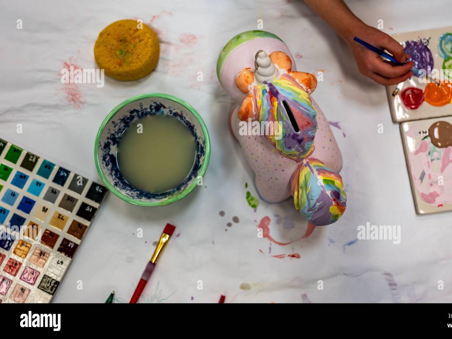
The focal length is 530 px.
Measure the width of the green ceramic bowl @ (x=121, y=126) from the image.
14.4 cm
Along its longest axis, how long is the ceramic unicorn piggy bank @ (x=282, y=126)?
22.1 cm
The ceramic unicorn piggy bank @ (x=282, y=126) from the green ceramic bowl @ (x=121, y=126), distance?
23.7 cm
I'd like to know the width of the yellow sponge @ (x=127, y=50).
8.6 cm
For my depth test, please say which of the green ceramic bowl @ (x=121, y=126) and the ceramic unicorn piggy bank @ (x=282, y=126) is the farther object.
The green ceramic bowl
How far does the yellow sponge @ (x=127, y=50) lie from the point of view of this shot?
70.3 cm
